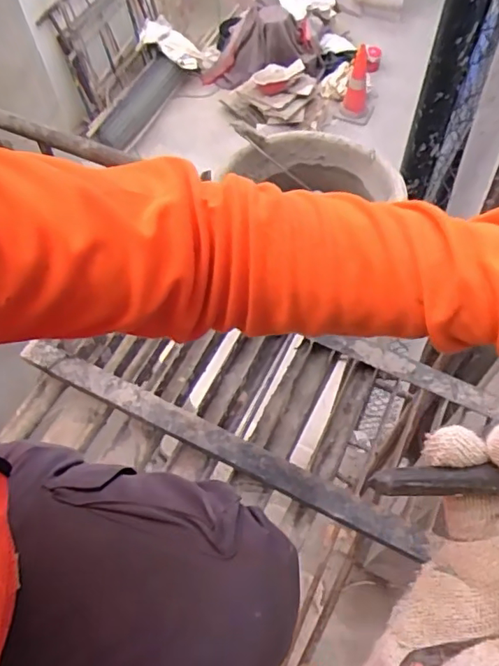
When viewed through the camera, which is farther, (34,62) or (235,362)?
(34,62)

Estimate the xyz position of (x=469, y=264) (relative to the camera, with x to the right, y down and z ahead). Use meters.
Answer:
(0.111, -0.034, 0.270)

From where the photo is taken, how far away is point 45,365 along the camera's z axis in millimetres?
834

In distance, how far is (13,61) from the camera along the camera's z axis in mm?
1296

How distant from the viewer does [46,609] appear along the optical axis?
0.415m

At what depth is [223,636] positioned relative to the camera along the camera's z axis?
1.200 ft

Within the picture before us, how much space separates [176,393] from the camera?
83.9 centimetres

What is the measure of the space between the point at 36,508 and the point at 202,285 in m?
0.264

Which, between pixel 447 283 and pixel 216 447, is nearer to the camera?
pixel 447 283

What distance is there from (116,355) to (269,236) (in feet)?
2.007

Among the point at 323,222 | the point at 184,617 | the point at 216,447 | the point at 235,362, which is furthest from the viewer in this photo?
the point at 235,362

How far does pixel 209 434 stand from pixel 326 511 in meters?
0.194

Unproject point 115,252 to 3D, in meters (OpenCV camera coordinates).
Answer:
(-0.072, -0.043, 0.286)

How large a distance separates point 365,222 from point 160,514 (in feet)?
0.895

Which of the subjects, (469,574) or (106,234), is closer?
(469,574)

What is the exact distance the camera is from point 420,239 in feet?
0.952

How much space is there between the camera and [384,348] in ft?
2.674

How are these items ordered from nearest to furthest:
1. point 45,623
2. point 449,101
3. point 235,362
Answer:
point 45,623
point 235,362
point 449,101

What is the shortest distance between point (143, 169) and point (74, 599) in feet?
1.045

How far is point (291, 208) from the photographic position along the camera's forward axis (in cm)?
31.5

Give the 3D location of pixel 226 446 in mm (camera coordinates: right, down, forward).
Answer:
(-34, 163, 767)

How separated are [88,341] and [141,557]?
1.731 feet

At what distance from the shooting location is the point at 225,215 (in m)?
0.314
